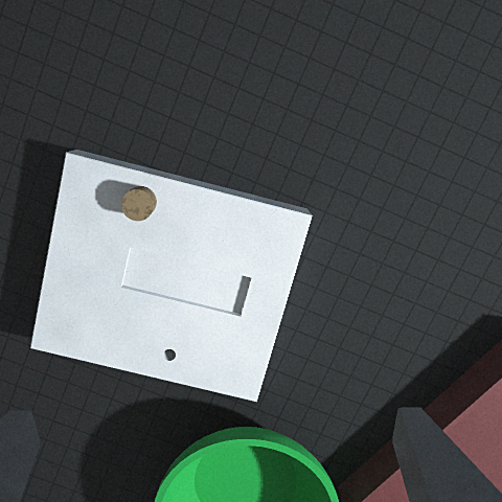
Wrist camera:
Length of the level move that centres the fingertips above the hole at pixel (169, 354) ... 5.4cm
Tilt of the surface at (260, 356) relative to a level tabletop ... 0°
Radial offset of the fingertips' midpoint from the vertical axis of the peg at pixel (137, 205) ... 5.1cm
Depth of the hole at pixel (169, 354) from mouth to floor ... 1.2cm
